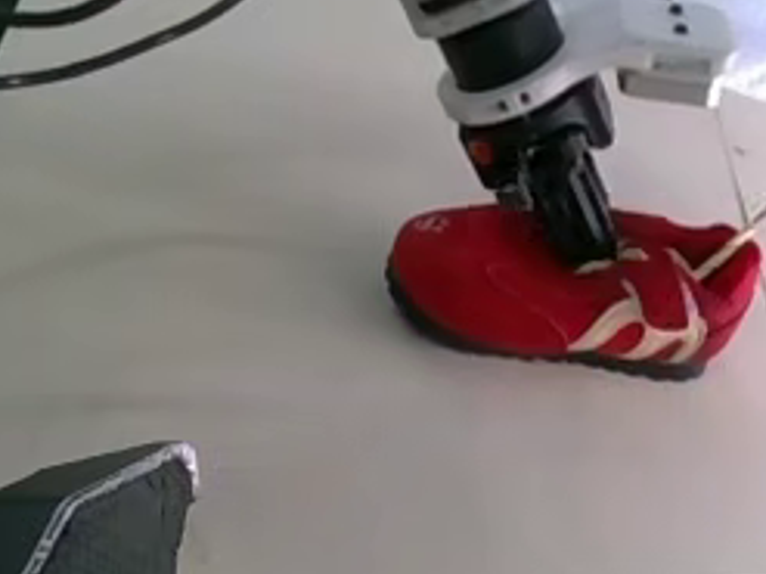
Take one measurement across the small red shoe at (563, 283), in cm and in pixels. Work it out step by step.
True size: about 15.4 cm
Opposite edges: (392, 260), (745, 309)
Size in pixels = sqrt((745 - 392)^2 + (309 - 260)^2) = 356 px
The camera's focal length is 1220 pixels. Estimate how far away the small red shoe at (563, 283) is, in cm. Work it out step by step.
Depth = focal length * true size / size in pixels = 1220 * 15.4 / 356 = 52.8 cm
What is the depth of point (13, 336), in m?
0.432
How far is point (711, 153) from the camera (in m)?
0.692
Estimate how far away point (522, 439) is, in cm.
49.0
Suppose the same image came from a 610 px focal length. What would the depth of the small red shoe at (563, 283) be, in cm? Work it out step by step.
Depth = focal length * true size / size in pixels = 610 * 15.4 / 356 = 26.4 cm
